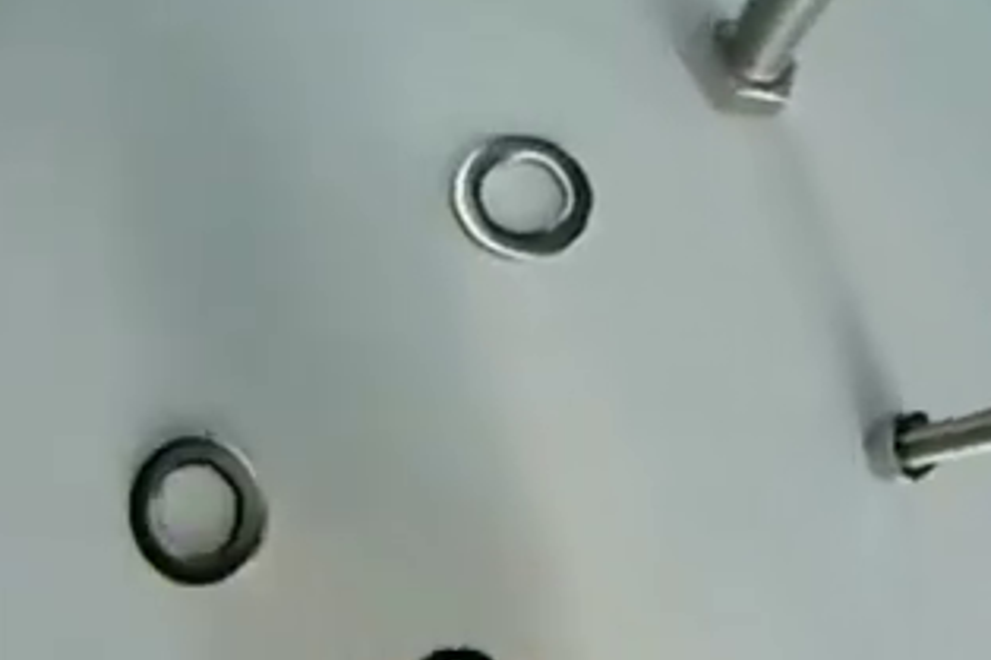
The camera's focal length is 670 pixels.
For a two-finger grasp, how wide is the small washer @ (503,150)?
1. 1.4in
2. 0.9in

1

